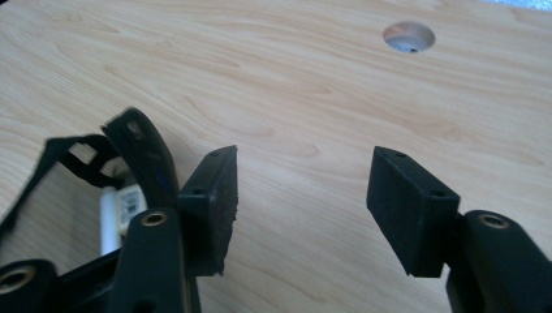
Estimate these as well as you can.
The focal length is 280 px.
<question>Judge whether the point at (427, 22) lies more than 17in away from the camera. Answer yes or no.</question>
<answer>no</answer>
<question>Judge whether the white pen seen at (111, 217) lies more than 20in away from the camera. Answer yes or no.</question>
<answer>no</answer>
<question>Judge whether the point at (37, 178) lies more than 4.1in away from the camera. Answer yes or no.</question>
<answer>yes</answer>
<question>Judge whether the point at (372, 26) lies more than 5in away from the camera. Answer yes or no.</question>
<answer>yes</answer>
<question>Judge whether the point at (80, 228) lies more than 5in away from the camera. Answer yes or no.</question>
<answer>yes</answer>
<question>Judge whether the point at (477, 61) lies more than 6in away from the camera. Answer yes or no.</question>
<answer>yes</answer>
